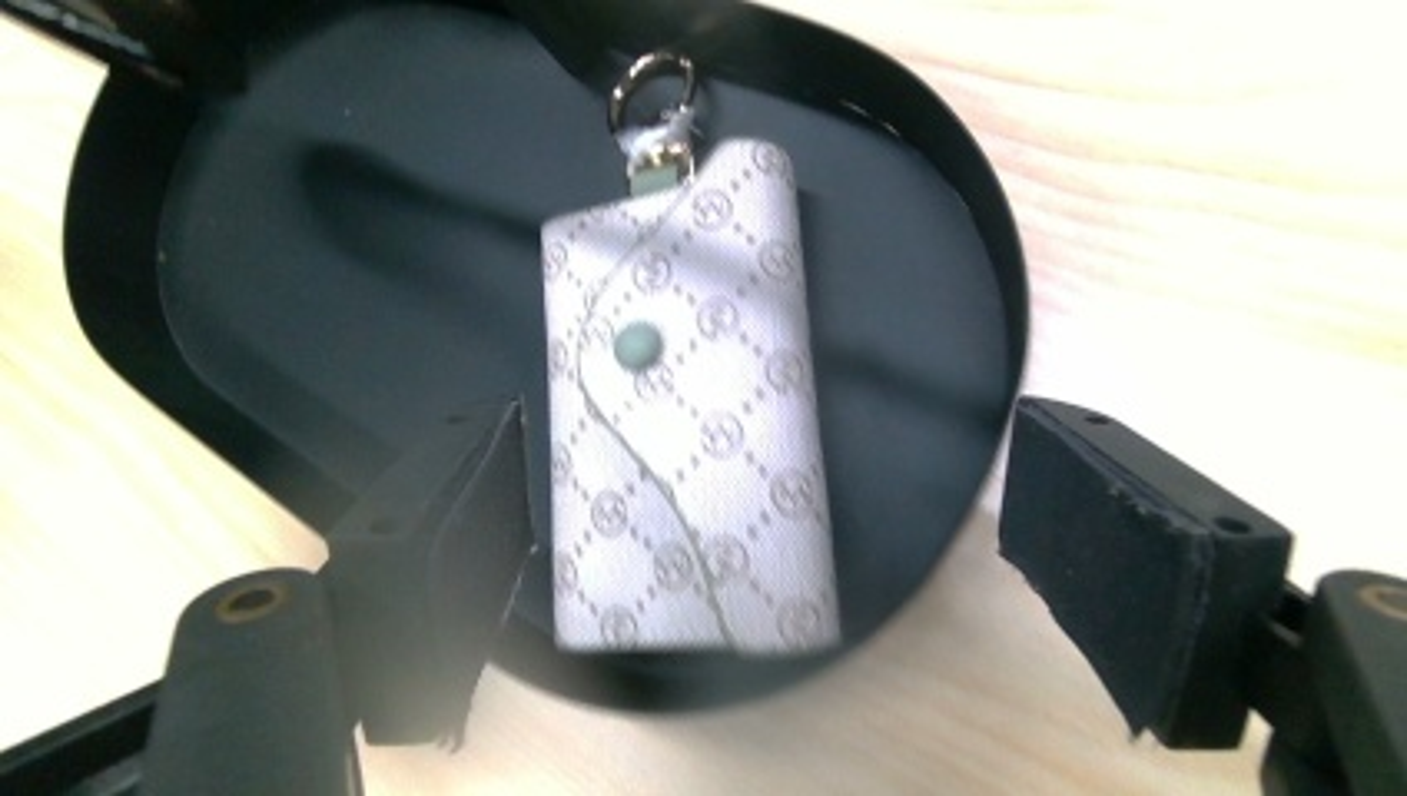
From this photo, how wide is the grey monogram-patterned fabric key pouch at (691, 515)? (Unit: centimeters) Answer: About 5.8 cm across.
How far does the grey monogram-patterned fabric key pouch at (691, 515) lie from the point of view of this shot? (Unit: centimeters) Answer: Around 14.6 cm.
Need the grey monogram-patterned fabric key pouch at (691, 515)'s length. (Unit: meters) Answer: Looks like 0.097 m.
